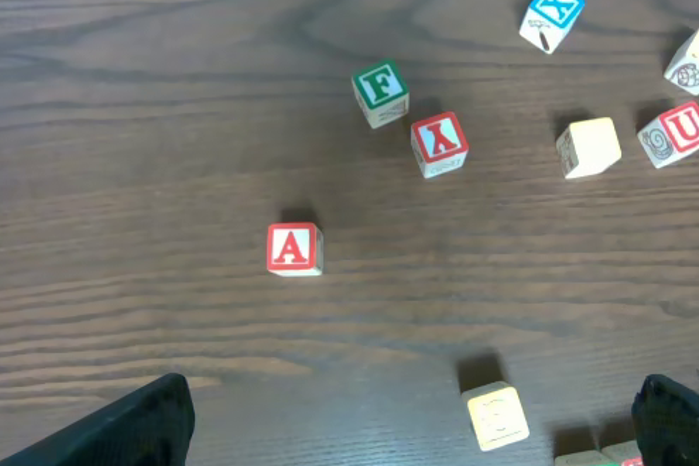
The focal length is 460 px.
How wide is the green-faced cube seen at (380, 85) from the gripper's point of view, in cm? Number only.

3.4

Set the gripper width for the red-lettered cube seen at (295, 254): how wide is it, in cm? Number only.

3.4

Give me the depth of the red-lettered cube seen at (295, 254). Report lengths in cm. Number only.

28.6

